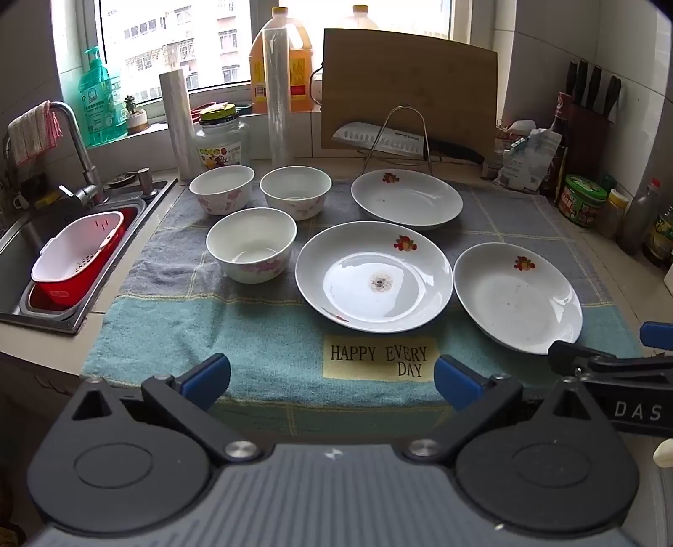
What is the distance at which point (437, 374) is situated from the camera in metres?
0.139

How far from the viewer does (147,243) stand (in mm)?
431

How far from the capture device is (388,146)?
537mm

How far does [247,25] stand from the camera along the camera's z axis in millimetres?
544

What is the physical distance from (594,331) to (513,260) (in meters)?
0.155

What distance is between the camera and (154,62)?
579 millimetres

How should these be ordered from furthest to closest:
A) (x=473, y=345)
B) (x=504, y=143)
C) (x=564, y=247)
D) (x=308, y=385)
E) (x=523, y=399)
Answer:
(x=504, y=143)
(x=564, y=247)
(x=473, y=345)
(x=308, y=385)
(x=523, y=399)

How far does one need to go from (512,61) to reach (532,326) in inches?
22.37

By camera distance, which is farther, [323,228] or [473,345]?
[323,228]

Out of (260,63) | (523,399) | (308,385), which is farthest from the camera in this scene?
(260,63)

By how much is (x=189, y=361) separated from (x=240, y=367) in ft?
0.189

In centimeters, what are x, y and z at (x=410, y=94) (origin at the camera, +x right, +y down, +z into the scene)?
(14.4, -35.1, 49.3)

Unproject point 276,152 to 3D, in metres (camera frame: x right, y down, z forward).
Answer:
(-0.112, -0.259, 0.580)

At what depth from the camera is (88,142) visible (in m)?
0.589

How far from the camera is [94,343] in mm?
296

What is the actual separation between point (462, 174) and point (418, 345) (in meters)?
0.459

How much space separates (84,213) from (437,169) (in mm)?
790

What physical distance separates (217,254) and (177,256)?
0.346 ft

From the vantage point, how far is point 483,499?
0.126 feet

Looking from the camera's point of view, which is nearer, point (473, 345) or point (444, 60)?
point (473, 345)

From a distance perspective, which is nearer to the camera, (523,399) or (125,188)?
(523,399)

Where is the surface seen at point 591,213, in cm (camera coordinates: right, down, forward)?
(51.5, -14.0, 45.5)

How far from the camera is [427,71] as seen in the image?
47.1 centimetres
